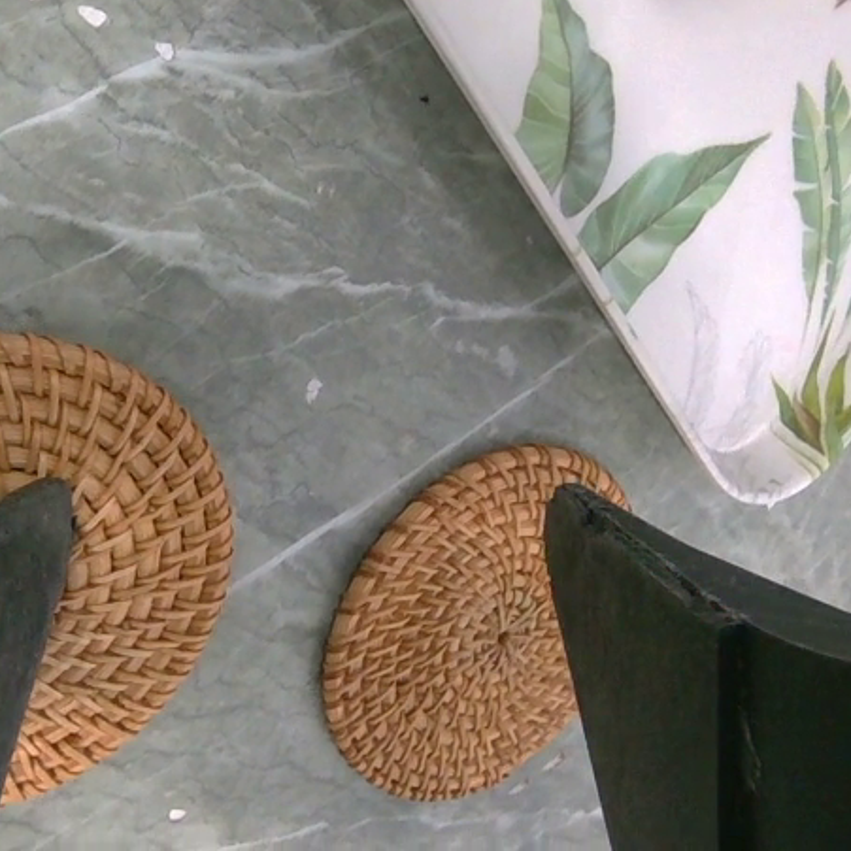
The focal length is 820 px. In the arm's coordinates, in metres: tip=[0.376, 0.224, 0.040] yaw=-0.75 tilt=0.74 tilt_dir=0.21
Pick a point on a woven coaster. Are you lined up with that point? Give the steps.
Woven coaster: pixel (448, 685)
Spot straight below the gripper: (242, 444)
Gap right in the image ≈ 0.056 m
Gap up in the image ≈ -0.078 m
Image right, in the arm's axes = (cos(yaw), sin(yaw)) = (cos(-0.75), sin(-0.75)) = (0.732, -0.682)
Image up, in the arm's axes = (-sin(yaw), cos(yaw)) = (0.682, 0.732)
Move = gap right * image right + gap up * image up = 0.056 * (0.732, -0.682) + (-0.078) * (0.682, 0.732) = (-0.012, -0.095) m
Target = tip + move = (0.376, 0.224) + (-0.012, -0.095) = (0.364, 0.129) m
Distance to move = sqrt((-0.012)^2 + (-0.095)^2) = 0.096 m
Lined up (within 0.02 m)? 0.096 >= 0.02, so no
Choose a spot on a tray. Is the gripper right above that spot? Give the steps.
Tray: pixel (785, 116)
Spot straight below the gripper: (242, 444)
Gap right in the image ≈ 0.158 m
Gap up in the image ≈ 0.071 m
Image right, in the arm's axes = (cos(yaw), sin(yaw)) = (cos(-0.75), sin(-0.75)) = (0.732, -0.682)
Image up, in the arm's axes = (-sin(yaw), cos(yaw)) = (0.682, 0.732)
Move = gap right * image right + gap up * image up = 0.158 * (0.732, -0.682) + 0.071 * (0.682, 0.732) = (0.164, -0.056) m
Target = tip + move = (0.376, 0.224) + (0.164, -0.056) = (0.540, 0.168) m
Distance to move = sqrt(0.164^2 + (-0.056)^2) = 0.173 m
Lined up (within 0.02 m)? 0.173 >= 0.02, so no
